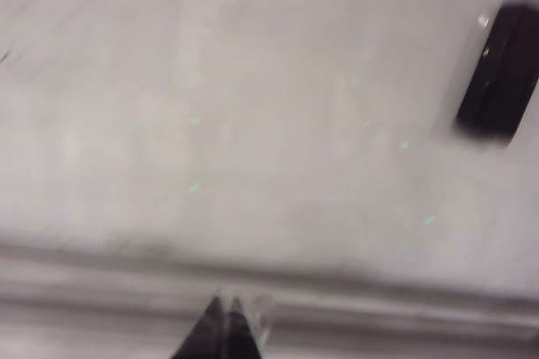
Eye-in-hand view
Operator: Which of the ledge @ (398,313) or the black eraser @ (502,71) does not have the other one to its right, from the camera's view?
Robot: the black eraser
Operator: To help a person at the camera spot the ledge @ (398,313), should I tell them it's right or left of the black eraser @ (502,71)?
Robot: left
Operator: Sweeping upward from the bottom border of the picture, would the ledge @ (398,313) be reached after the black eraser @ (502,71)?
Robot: no
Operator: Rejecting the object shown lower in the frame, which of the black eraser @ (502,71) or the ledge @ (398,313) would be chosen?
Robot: the black eraser
